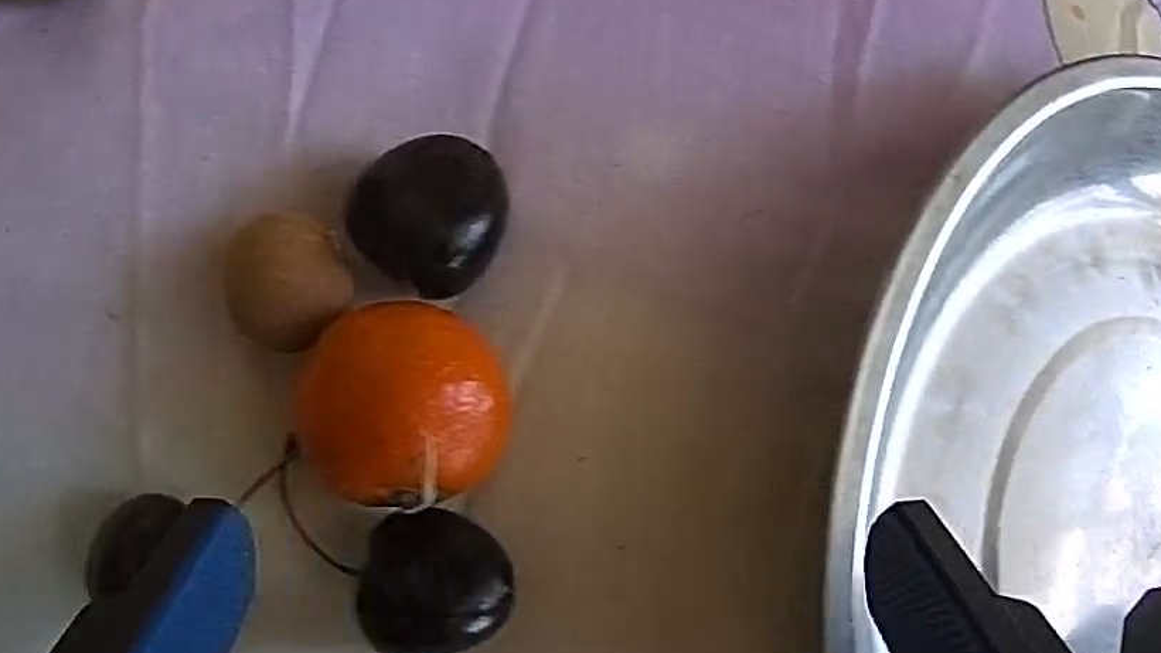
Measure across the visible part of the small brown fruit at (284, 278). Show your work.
Real span ≈ 2.4 cm
Endpoints: (236, 327), (330, 233)
Span in pixels = √((330 - 236)² + (327 - 233)²) = 133 px
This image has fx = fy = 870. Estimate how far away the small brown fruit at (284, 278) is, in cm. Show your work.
Distance from the camera = focal length · real span / span in pixels = 870 · 2.4 / 133 = 15.7 cm
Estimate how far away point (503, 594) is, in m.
0.143
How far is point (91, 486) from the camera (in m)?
0.149
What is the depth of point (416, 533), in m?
0.144
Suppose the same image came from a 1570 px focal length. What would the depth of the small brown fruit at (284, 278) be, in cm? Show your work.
Distance from the camera = focal length · real span / span in pixels = 1570 · 2.4 / 133 = 28.3 cm
